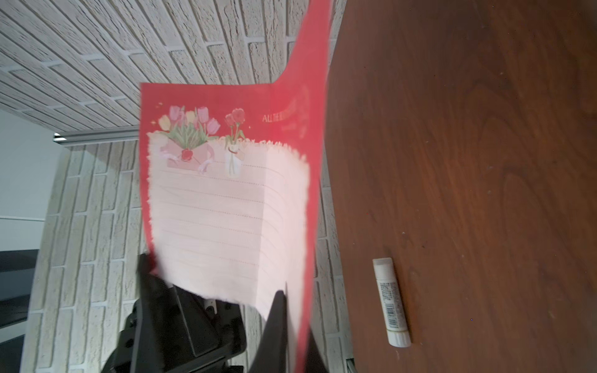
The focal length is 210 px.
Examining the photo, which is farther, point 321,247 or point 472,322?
point 321,247

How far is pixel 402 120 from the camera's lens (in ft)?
0.799

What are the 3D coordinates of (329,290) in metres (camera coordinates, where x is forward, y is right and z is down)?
(0.648, 0.133, 0.314)

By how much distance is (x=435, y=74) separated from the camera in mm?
187

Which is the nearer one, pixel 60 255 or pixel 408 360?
pixel 408 360

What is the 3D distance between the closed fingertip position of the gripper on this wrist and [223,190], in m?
0.072

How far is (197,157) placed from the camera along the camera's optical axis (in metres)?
0.138

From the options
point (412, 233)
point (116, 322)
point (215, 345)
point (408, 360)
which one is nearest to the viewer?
point (215, 345)

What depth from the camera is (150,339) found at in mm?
148

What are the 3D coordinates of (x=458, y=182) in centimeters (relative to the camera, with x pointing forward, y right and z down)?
(17.2, 14.2, 0.0)

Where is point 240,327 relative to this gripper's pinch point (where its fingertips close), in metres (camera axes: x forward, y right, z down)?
(0.087, -0.039, 0.068)

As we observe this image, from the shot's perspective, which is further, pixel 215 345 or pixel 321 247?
pixel 321 247

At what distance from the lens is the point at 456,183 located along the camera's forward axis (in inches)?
6.88

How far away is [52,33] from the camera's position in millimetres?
422

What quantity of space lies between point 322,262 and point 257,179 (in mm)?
605

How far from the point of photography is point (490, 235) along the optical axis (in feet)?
0.488

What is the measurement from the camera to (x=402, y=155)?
0.249 meters

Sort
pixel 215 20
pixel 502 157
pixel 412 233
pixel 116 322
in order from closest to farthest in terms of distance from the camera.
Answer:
pixel 502 157
pixel 412 233
pixel 215 20
pixel 116 322

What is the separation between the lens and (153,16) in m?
0.414

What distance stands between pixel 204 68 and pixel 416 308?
632 millimetres

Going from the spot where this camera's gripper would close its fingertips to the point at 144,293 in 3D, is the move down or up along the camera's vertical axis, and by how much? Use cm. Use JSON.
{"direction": "down", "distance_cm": 2.5}

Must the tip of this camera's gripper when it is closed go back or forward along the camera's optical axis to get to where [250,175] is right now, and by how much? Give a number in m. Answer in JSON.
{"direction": "forward", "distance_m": 0.037}

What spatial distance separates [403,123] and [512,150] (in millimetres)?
119

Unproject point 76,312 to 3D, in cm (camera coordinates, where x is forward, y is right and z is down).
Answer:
(63.0, -63.1, 37.1)

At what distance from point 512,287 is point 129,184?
90.9 centimetres

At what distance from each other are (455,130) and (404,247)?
0.147 m
